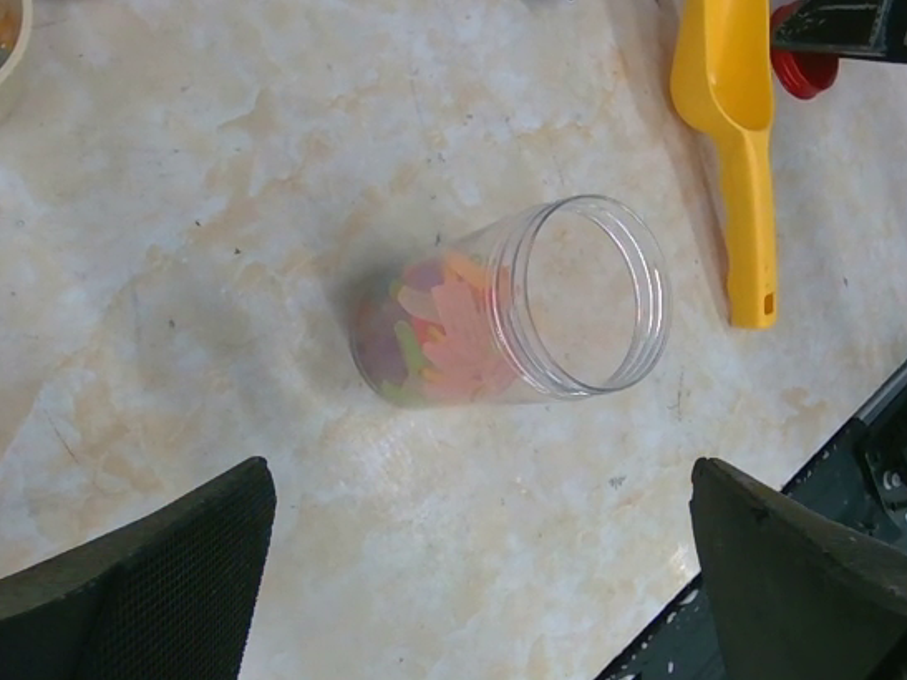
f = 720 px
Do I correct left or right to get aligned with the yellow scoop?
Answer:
Right
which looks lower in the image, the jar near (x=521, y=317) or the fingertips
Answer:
The fingertips
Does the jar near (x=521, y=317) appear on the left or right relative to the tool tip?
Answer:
Right
